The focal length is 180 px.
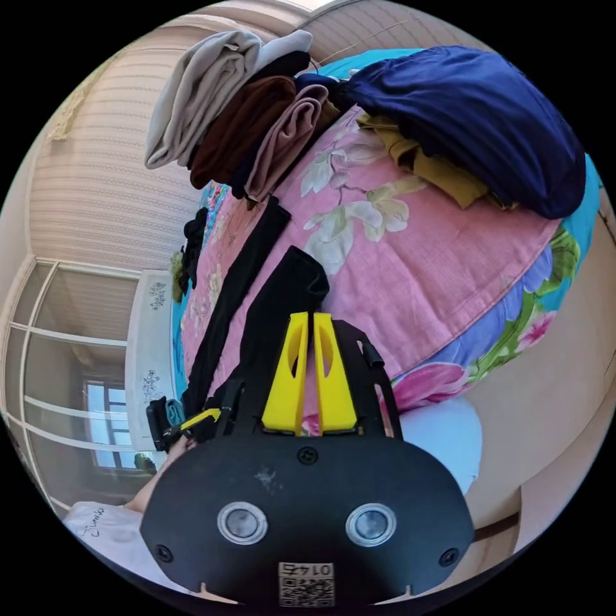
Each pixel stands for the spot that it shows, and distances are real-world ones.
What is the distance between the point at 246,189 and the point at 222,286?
243mm

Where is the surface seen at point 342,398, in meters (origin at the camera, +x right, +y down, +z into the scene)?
(0.013, 0.034, 0.066)

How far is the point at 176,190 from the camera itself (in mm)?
1198

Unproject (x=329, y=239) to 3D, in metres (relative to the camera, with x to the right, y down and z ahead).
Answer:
(0.024, -0.090, 0.206)

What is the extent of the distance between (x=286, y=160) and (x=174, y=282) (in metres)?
1.526

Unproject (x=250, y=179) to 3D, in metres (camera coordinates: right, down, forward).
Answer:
(-0.114, -0.257, 0.281)

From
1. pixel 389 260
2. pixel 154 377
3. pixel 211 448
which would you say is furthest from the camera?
pixel 154 377

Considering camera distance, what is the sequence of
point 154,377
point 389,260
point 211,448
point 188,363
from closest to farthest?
point 211,448 < point 389,260 < point 188,363 < point 154,377

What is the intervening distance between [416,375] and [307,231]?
0.221m

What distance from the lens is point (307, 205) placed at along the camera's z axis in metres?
0.239

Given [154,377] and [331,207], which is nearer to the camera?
[331,207]

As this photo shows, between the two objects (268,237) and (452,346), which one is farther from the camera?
(268,237)

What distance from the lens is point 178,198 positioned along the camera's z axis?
49.79 inches

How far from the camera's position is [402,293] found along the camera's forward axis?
14.3 centimetres

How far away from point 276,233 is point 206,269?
505 millimetres

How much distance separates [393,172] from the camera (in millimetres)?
142

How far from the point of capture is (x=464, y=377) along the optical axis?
13.0 cm

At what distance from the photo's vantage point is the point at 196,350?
68.3 cm

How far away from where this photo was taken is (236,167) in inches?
10.61

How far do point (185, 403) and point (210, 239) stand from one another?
905 millimetres

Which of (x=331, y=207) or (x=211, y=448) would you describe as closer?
(x=211, y=448)

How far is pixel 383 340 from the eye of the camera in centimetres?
15.6

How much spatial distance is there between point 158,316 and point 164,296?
0.269m
